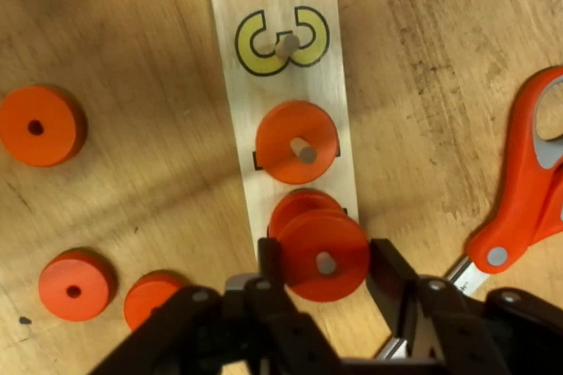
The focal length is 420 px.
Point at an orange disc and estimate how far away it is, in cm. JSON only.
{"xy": [41, 124], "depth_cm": 19.8}
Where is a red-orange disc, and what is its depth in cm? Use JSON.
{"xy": [297, 120], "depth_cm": 19.3}
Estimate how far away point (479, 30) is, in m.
0.198
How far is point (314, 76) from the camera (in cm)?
19.9
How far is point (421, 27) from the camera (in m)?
0.197
